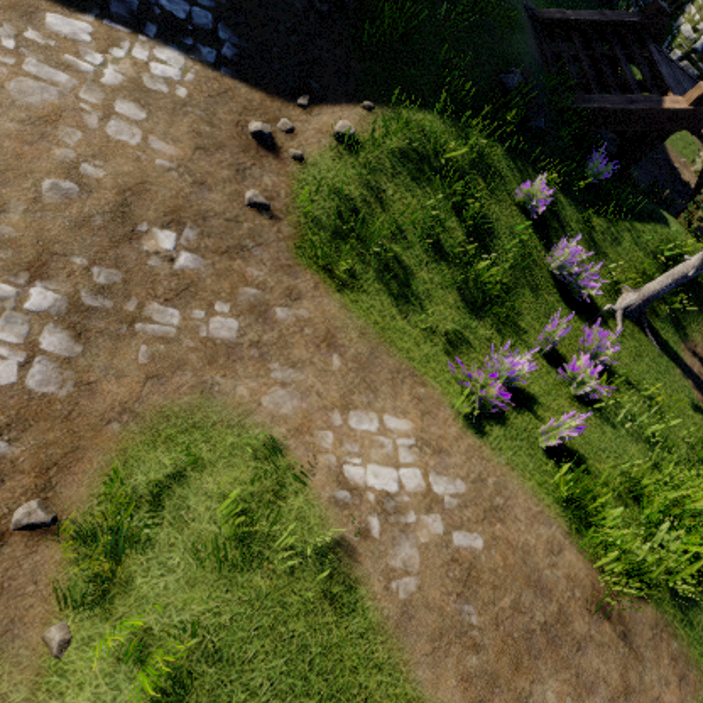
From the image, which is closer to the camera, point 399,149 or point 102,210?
point 102,210

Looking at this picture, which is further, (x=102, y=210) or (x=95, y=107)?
(x=95, y=107)

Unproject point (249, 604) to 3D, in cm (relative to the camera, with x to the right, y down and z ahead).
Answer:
(-76, 195, 427)

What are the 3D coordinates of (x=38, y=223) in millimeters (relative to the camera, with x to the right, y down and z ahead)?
(-2788, -1149, 5315)

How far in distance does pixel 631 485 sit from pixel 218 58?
748cm

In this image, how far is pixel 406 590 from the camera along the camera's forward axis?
4680 millimetres

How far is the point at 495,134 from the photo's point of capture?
25.8ft

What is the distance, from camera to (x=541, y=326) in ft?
25.3

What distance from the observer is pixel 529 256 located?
811cm

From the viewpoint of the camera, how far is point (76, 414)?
4.90 m

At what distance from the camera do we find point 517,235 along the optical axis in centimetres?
758

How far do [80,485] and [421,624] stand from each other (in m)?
3.05

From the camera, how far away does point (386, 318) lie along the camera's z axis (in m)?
6.77

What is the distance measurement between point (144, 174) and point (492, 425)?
465cm

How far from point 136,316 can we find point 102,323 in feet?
1.00

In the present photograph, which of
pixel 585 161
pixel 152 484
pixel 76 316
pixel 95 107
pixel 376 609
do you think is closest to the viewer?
pixel 376 609

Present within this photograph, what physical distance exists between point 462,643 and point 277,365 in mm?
3154

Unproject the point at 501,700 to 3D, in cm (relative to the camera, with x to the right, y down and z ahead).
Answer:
(128, 296, 441)

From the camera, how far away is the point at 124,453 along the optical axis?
4.94 meters

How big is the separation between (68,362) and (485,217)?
5636 millimetres

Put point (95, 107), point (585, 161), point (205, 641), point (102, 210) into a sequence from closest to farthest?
point (205, 641) < point (102, 210) < point (95, 107) < point (585, 161)

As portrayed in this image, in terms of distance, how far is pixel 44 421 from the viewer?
479cm
